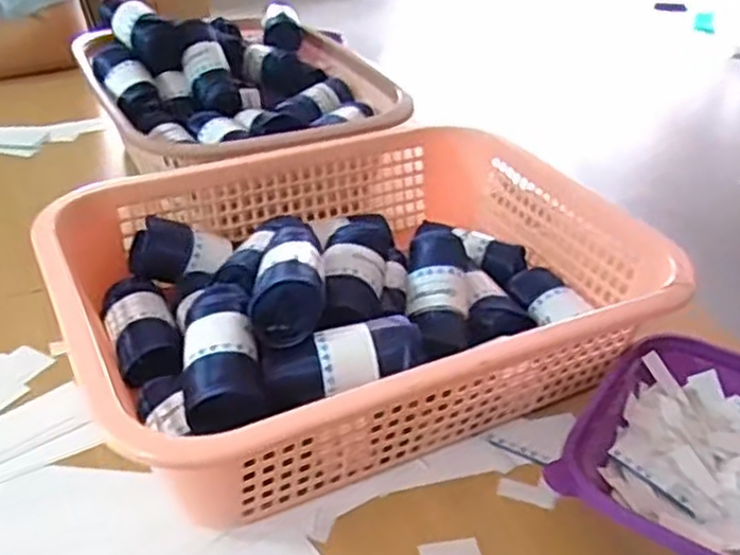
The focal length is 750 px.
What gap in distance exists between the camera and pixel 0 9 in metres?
1.016

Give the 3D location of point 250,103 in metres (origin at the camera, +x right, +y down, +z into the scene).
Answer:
(-0.119, -0.174, 0.754)

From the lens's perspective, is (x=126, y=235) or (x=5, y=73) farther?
(x=5, y=73)

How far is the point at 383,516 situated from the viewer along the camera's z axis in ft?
1.474

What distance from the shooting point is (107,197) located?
1.803 ft

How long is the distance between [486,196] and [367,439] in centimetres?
29.0

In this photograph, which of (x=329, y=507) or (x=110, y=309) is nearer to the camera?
(x=329, y=507)

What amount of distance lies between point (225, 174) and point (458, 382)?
268 millimetres

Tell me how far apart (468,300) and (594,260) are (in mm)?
106

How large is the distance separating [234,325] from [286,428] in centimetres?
8.4

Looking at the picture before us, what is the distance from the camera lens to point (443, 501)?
0.460 meters

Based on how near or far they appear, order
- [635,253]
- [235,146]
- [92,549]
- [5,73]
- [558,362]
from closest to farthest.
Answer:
[92,549] < [558,362] < [635,253] < [235,146] < [5,73]

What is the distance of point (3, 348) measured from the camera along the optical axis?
0.560 m

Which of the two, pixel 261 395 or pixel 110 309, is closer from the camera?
pixel 261 395

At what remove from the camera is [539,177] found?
602 mm

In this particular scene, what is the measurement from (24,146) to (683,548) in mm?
758

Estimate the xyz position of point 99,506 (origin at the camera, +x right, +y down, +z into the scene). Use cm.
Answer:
(-15.9, 13.5, 44.2)

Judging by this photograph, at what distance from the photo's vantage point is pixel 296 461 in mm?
408

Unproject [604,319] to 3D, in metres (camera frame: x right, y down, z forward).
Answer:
(0.146, 0.026, 0.469)

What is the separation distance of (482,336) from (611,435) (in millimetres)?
107

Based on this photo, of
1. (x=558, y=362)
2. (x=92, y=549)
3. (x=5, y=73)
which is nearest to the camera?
(x=92, y=549)

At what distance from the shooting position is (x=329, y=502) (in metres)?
0.451

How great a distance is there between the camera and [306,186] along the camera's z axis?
0.631 m
